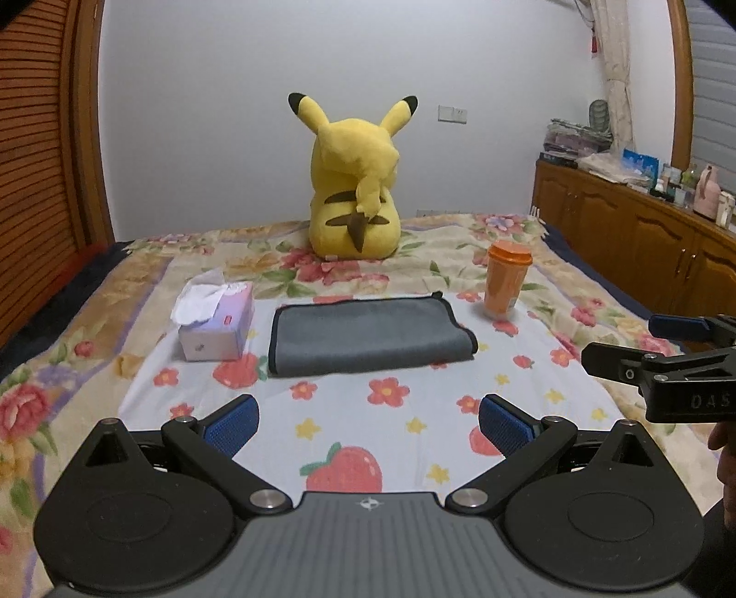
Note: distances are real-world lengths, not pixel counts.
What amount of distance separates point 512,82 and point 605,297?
1.512 metres

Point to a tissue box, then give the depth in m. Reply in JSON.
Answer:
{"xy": [216, 322], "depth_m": 0.447}

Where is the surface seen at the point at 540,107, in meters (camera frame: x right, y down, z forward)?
(1.004, -1.256, 1.572)

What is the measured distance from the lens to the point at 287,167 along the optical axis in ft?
5.242

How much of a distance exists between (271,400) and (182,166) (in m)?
1.644

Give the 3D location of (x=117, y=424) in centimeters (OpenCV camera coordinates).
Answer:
(-7.5, 3.1, 7.7)

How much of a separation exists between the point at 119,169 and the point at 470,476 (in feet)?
6.834

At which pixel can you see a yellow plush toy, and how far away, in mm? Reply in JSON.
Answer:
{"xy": [354, 184], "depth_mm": 763}

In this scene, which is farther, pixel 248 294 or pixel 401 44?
pixel 401 44

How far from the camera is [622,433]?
7.5 centimetres

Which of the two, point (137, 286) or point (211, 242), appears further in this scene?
point (211, 242)

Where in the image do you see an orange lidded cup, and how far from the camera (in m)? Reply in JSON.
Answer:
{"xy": [506, 285], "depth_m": 0.553}

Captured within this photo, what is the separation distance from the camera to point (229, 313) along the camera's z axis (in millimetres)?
467

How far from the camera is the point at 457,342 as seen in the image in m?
0.484

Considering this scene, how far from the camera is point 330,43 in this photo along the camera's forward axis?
4.208 ft

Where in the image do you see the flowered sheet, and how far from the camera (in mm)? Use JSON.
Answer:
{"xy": [368, 414], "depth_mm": 395}

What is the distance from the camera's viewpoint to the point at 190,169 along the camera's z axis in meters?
1.489

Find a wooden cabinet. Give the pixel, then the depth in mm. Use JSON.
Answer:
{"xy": [644, 239], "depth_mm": 1078}

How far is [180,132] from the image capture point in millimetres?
1368

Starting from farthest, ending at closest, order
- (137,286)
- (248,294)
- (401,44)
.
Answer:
(401,44) → (137,286) → (248,294)

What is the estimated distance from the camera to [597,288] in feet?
2.523

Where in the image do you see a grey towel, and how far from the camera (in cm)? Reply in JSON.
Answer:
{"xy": [368, 334], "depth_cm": 51.6}

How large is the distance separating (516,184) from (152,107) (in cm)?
211.7
